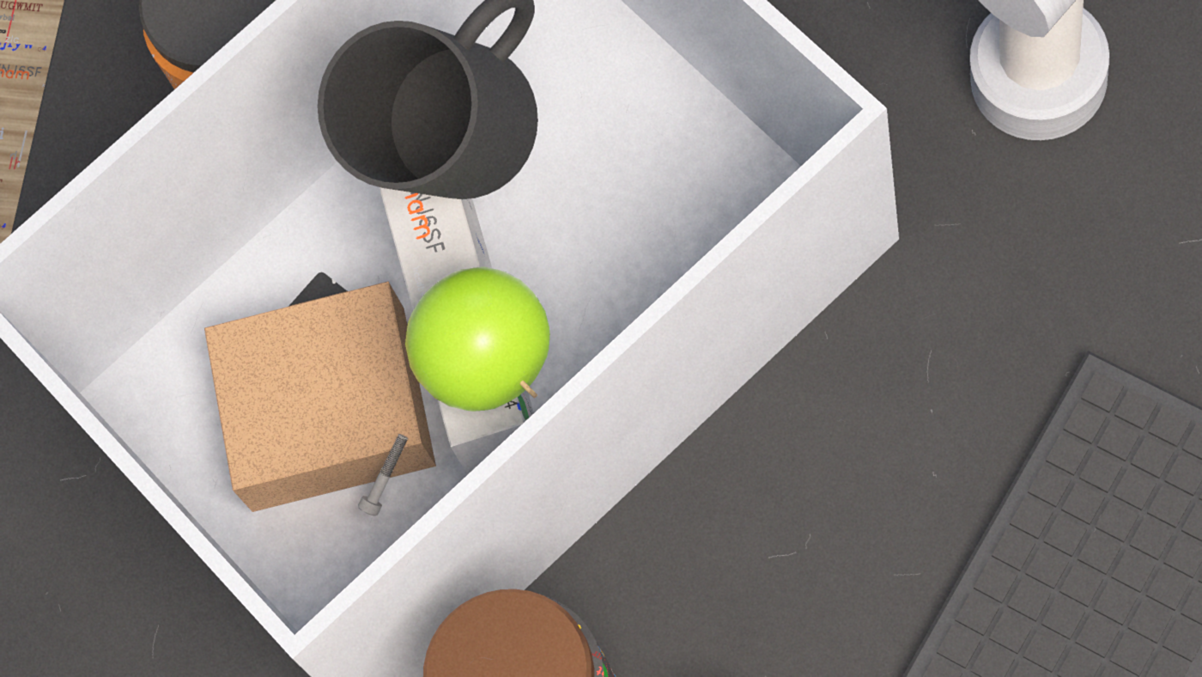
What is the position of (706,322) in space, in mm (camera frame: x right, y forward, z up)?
(51, 1368, 8)

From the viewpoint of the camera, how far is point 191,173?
56.90 inches

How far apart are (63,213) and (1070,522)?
1.720ft

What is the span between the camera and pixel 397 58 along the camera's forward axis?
4.606 ft

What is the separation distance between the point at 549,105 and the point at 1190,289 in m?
0.36

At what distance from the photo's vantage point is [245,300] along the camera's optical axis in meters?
1.53

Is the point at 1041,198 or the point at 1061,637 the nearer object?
the point at 1061,637

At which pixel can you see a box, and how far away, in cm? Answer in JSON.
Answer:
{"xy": [317, 396], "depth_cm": 146.0}

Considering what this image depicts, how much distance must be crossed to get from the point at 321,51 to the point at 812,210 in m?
0.28

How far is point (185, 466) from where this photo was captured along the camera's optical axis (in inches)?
59.19

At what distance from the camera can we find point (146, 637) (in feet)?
4.85

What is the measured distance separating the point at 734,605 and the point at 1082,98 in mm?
321

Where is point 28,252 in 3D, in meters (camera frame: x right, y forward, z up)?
(-0.282, 1.384, 0.042)

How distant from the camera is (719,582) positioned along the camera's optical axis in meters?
1.45

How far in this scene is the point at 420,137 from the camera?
4.709 feet

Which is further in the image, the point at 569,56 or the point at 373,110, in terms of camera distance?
the point at 569,56

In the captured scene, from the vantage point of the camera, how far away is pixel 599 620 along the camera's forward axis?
4.750 feet

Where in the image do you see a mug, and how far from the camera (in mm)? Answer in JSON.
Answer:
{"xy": [424, 106], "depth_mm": 1435}
